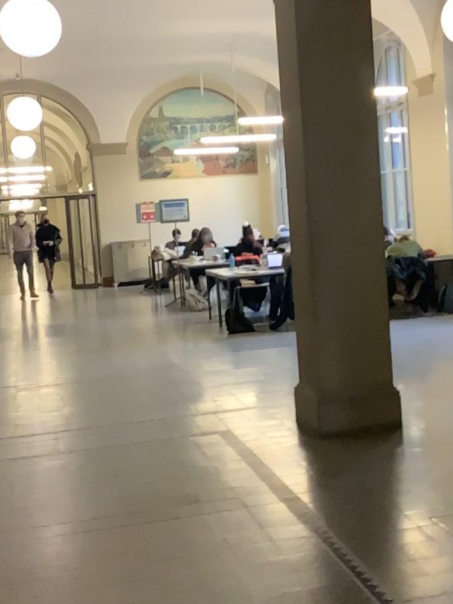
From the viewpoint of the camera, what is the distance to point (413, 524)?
190 inches

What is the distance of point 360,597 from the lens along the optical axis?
408 centimetres

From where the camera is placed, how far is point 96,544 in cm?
493

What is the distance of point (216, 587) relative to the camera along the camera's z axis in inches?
170
